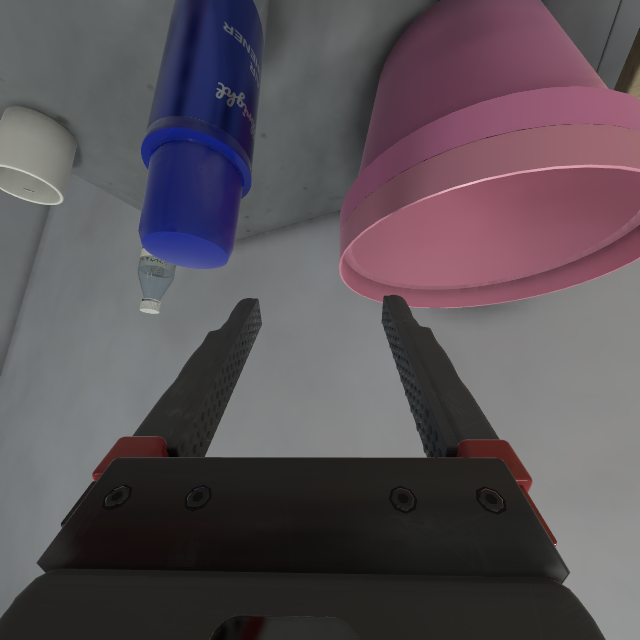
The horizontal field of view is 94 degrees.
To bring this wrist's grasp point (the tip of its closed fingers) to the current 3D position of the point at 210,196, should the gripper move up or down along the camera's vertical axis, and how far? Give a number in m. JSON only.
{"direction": "up", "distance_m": 0.065}

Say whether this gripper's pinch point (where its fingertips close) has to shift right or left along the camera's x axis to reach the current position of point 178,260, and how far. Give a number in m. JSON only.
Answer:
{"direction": "left", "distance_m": 0.092}

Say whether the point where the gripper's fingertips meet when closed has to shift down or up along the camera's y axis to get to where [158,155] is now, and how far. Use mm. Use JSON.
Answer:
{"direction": "up", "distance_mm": 89}

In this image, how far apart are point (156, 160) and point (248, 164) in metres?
0.054

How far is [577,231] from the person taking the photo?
0.305 meters

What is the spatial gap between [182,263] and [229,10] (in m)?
0.171

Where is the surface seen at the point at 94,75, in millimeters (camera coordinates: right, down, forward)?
(-264, -286, 346)

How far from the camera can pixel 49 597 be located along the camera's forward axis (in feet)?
0.136

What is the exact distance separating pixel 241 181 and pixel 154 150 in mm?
51

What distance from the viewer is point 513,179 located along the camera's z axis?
1.197 feet

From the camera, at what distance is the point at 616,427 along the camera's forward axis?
13.03 inches

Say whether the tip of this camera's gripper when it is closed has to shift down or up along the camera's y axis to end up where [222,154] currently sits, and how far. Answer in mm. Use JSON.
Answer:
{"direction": "up", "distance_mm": 95}

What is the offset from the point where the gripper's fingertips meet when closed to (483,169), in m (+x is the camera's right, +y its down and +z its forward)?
(0.094, -0.081, 0.003)

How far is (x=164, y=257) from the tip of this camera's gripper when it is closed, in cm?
10.6

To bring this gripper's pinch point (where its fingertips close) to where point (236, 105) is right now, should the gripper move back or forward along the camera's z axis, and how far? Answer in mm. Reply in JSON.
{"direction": "forward", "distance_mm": 19}

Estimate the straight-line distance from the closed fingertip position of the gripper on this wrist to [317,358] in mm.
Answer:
370

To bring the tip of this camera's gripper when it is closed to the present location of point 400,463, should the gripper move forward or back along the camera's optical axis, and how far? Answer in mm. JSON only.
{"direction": "back", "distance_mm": 109}

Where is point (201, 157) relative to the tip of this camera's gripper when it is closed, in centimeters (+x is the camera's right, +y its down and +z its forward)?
(-6.9, -8.8, 0.2)

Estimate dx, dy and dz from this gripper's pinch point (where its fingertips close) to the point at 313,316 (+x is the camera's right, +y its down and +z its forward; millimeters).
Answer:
(-13, -1, 387)

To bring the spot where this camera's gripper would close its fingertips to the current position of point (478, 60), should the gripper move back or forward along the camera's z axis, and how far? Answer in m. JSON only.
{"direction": "forward", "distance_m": 0.046}
